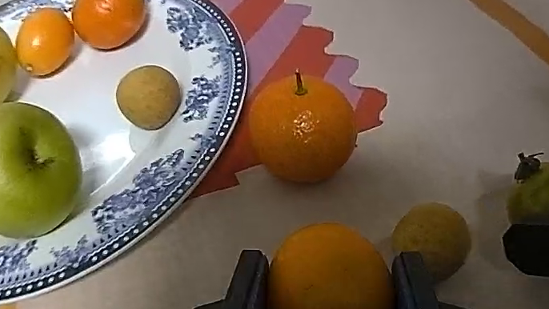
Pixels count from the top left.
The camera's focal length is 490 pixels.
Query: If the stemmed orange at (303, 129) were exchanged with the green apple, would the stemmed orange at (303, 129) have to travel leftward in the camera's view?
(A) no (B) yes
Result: B
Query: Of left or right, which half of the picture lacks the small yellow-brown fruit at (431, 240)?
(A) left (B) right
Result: A
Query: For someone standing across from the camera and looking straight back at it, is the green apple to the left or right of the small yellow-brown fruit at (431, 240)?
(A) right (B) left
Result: A
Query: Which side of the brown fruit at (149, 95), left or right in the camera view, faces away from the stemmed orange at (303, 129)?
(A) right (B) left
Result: B
